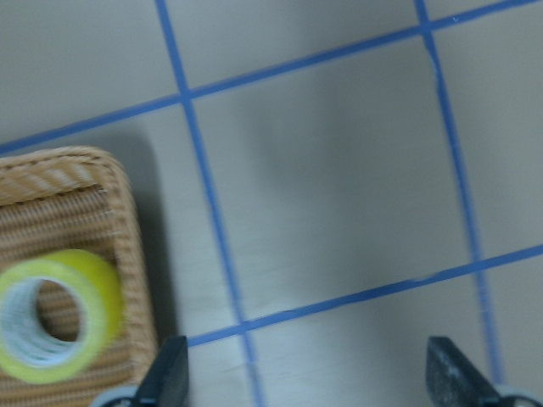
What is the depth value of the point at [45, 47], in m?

Maybe 0.39 m.

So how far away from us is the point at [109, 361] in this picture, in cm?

Its depth is about 41 cm.

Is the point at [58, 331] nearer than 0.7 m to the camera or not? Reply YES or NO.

YES.

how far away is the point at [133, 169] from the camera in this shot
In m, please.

It's 0.40 m away.

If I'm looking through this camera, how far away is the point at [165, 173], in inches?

It's 16 in away.

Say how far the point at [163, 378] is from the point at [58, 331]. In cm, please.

Estimated: 36 cm.

